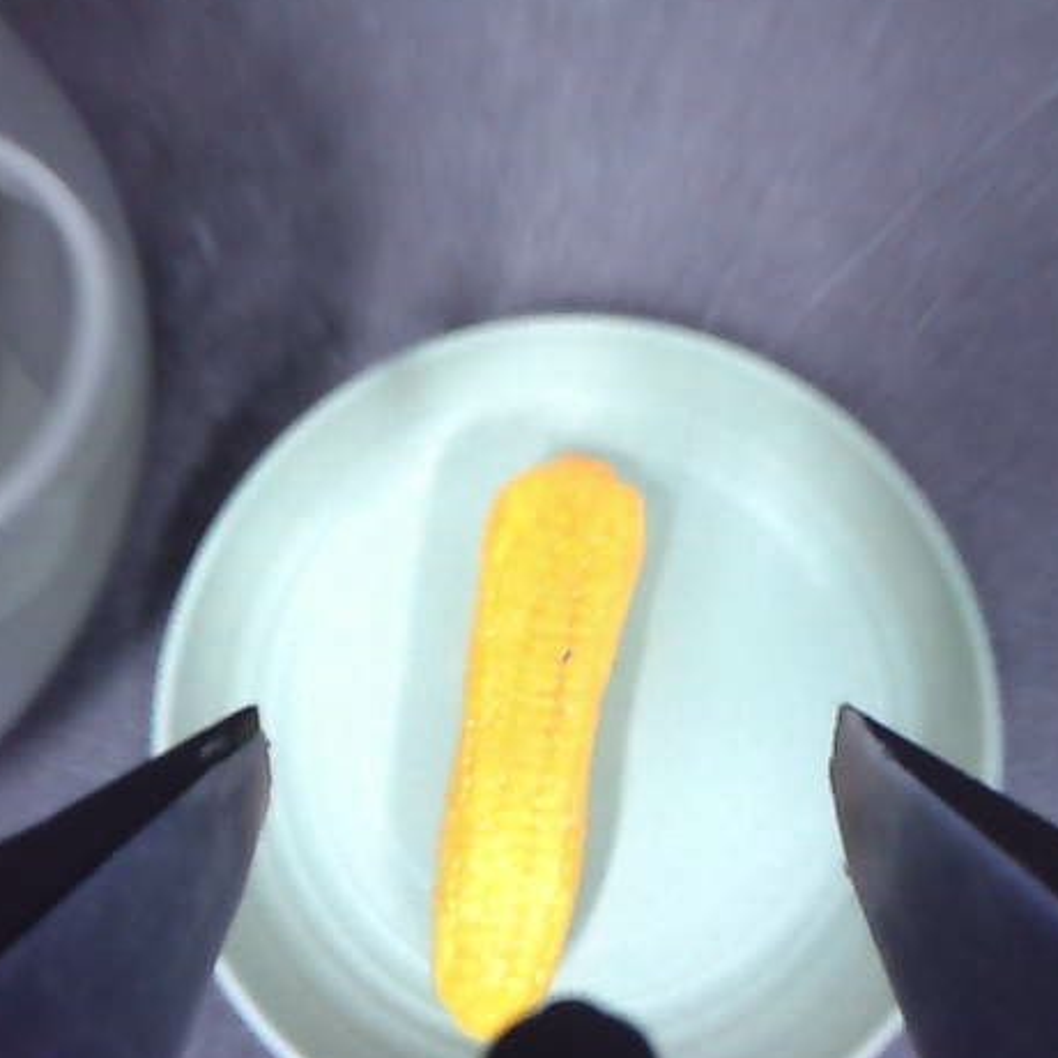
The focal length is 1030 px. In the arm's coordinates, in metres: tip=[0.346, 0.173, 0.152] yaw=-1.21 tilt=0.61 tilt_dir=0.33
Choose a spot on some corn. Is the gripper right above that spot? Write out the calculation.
Corn: at (541, 727)
Where the gripper would land: (538, 753)
Error right in the image ~ 0.001 m
Error up in the image ~ 0.005 m
Image right, in the arm's axes = (cos(yaw), sin(yaw)) = (cos(-1.21), sin(-1.21)) = (0.353, -0.936)
Image up, in the arm's axes = (-sin(yaw), cos(yaw)) = (0.936, 0.353)
Move = error right * image right + error up * image up = 0.001 * (0.353, -0.936) + 0.005 * (0.936, 0.353) = (0.005, 0.001) m
Target = tip + move = (0.346, 0.173) + (0.005, 0.001) = (0.351, 0.174) m
Length of the move = sqrt(0.005**2 + 0.001**2) = 0.005 m
Lined up (within 0.02 m)? 0.005 < 0.02, so yes
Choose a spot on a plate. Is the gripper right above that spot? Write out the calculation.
Plate: at (815, 608)
Where the gripper would land: (538, 753)
Error right in the image ~ 0.074 m
Error up in the image ~ 0.040 m
Image right, in the arm's axes = (cos(yaw), sin(yaw)) = (cos(-1.21), sin(-1.21)) = (0.353, -0.936)
Image up, in the arm's axes = (-sin(yaw), cos(yaw)) = (0.936, 0.353)
Move = error right * image right + error up * image up = 0.074 * (0.353, -0.936) + 0.040 * (0.936, 0.353) = (0.064, -0.055) m
Target = tip + move = (0.346, 0.173) + (0.064, -0.055) = (0.410, 0.118) m
Length of the move = sqrt(0.064**2 + (-0.055)**2) = 0.084 m
Lined up (within 0.02 m)? 0.084 >= 0.02, so no
